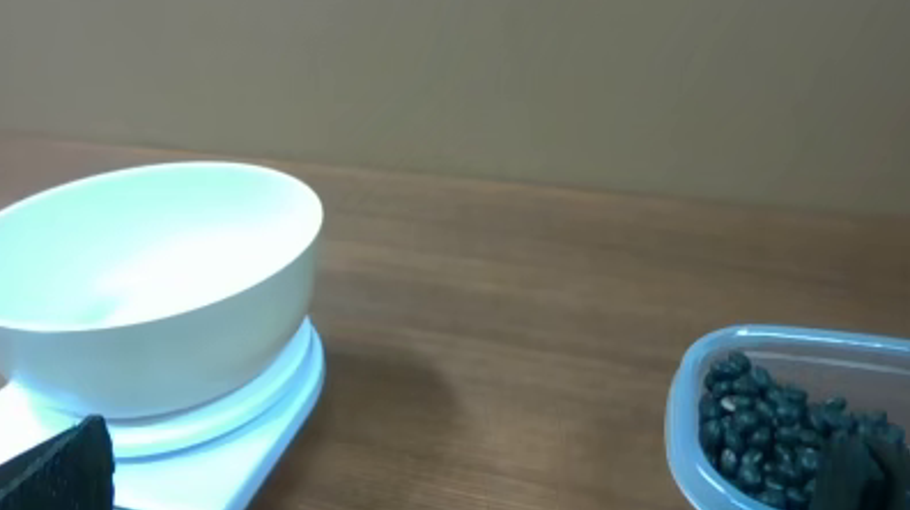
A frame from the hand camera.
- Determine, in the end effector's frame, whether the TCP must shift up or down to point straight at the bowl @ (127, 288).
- In the gripper's own frame, pointing straight at the bowl @ (127, 288) requires the gripper to move down.
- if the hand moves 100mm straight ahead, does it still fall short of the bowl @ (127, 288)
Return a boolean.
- true
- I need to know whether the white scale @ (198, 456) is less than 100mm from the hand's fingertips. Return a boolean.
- false
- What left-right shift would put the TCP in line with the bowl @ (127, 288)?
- Close to 19.0cm to the left.
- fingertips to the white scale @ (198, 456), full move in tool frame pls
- Move the gripper 12.1cm to the left, 16.6cm down and 17.3cm forward.
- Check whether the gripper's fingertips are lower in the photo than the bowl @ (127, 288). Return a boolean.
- True.
